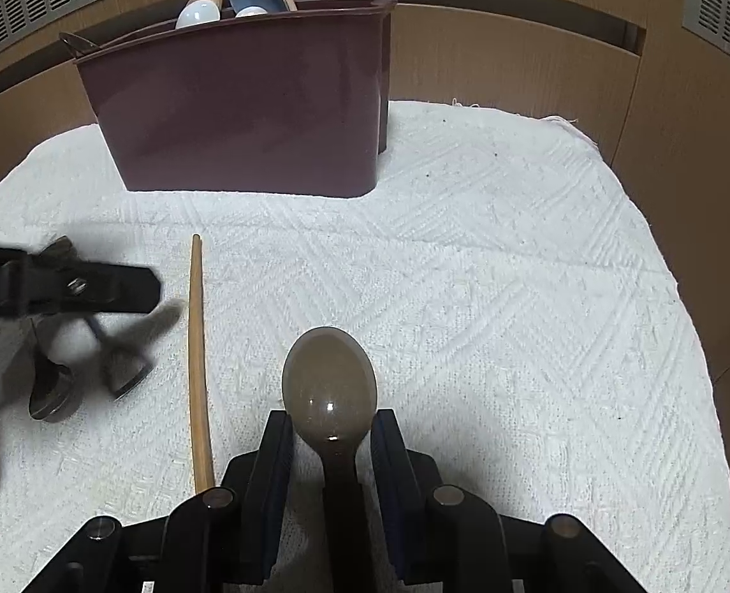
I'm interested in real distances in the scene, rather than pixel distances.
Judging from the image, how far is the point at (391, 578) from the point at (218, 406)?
84 millimetres.

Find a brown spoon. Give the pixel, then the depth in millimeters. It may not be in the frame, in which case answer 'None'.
(329, 380), 126 millimetres

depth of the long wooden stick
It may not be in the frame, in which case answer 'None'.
139 millimetres.

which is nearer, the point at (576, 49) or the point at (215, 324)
The point at (215, 324).

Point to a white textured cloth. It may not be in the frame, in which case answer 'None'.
(493, 271)

